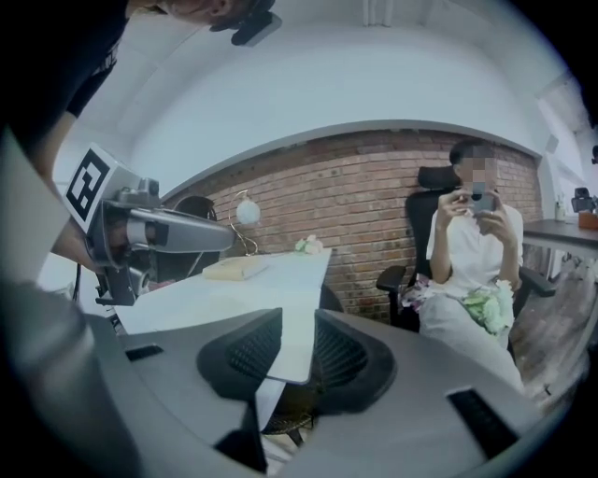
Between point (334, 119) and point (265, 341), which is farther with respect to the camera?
point (334, 119)

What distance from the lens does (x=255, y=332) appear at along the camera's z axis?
7.8 cm

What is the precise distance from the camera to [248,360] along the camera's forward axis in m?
0.07

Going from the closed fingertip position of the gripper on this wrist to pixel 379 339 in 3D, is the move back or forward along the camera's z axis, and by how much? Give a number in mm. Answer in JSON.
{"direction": "back", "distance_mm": 49}

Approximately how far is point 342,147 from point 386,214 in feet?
1.60

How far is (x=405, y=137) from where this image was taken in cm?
65.0

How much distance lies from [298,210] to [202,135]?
103.4cm

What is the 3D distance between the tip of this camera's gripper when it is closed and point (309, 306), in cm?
17.7

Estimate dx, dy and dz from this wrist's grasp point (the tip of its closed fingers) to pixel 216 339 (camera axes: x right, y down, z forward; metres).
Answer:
(-0.036, -0.003, -0.050)

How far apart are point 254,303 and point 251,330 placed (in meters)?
0.25

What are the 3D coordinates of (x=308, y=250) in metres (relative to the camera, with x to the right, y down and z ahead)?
(0.036, 0.050, 0.695)

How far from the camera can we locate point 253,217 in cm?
73.7

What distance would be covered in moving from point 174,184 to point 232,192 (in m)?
0.65

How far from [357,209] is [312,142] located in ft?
1.70

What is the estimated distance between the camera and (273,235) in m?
0.93

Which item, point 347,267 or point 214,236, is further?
point 347,267

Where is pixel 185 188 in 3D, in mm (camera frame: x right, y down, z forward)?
(-1094, -496, 1063)

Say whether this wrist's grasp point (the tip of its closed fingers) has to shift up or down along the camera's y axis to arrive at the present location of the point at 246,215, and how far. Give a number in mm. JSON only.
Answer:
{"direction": "up", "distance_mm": 189}

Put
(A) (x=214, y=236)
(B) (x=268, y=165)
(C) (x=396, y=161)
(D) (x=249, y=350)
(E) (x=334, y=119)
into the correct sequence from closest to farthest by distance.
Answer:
(D) (x=249, y=350) → (A) (x=214, y=236) → (E) (x=334, y=119) → (C) (x=396, y=161) → (B) (x=268, y=165)

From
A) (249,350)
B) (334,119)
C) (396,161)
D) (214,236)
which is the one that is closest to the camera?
(249,350)

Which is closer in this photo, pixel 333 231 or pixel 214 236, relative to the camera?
pixel 214 236

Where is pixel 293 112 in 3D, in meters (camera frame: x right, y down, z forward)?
(-0.046, -0.771, 0.674)

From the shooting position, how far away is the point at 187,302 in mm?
307

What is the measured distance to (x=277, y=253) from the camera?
0.92 m

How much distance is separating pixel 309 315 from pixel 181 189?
1.52 meters

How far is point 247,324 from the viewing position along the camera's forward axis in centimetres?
8.1

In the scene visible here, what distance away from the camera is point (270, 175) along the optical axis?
88.9cm
